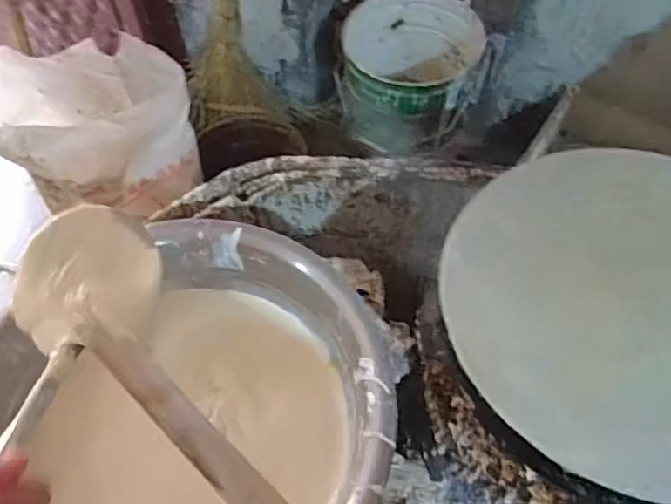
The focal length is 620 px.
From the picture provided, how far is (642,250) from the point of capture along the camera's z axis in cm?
66.4

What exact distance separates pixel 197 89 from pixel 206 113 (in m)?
0.066

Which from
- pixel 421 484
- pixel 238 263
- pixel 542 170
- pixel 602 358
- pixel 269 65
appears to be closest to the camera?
pixel 602 358

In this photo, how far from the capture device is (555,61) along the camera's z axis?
166.6 cm

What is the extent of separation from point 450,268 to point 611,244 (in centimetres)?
17.2

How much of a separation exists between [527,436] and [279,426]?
31.9 centimetres

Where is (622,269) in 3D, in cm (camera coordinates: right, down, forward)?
(29.8, 1.9, 65.8)

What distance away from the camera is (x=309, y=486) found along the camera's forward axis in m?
0.726

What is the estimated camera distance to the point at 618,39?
1556 millimetres

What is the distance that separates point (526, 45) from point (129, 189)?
1.100m

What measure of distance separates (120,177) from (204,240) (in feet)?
1.377

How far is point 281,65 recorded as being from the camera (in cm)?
166.5

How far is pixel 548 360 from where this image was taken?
2.018 ft

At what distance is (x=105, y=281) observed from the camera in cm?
42.1

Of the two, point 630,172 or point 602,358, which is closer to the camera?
point 602,358

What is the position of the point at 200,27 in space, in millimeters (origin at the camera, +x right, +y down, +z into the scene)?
(-367, -608, 1665)

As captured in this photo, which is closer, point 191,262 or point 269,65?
point 191,262

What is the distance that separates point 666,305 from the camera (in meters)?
0.645

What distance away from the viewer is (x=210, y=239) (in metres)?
0.821

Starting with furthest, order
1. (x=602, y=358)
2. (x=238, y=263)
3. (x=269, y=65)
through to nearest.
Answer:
(x=269, y=65) > (x=238, y=263) > (x=602, y=358)

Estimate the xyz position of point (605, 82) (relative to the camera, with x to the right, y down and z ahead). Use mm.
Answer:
(702, -442, 1652)

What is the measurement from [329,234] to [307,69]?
0.688 m

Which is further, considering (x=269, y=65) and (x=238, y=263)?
(x=269, y=65)
